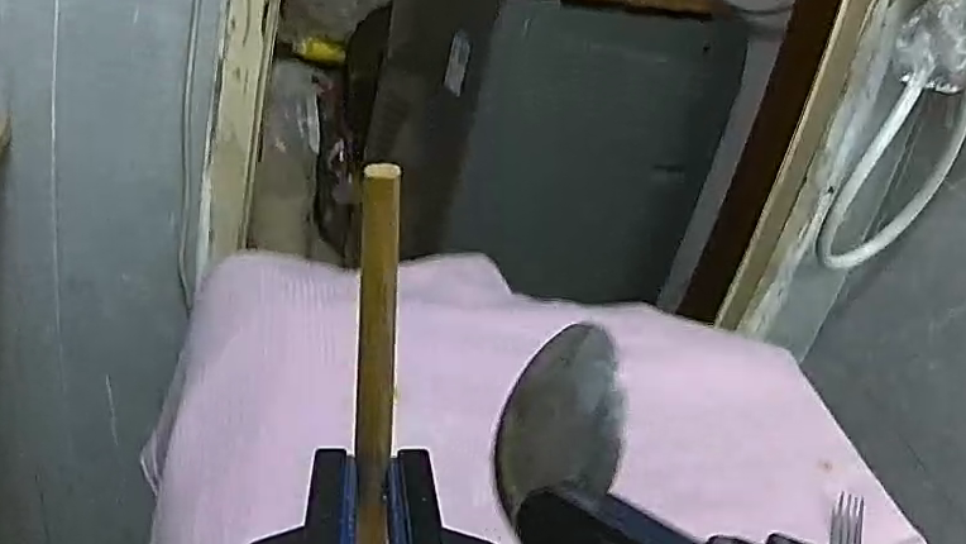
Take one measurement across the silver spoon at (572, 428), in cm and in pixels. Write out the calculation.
Actual span ≈ 3.2 cm
Opposite edges: (497, 428), (622, 428)
Span in pixels = 622 - 497 = 125 px
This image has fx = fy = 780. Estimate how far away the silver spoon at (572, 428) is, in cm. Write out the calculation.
Depth = focal length × actual span / span in pixels = 780 × 3.2 / 125 = 20.0 cm
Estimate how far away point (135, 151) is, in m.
0.748
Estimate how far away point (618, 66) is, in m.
1.157
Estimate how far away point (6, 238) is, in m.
0.769
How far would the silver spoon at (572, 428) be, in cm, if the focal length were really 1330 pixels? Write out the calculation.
Depth = focal length × actual span / span in pixels = 1330 × 3.2 / 125 = 34.0 cm
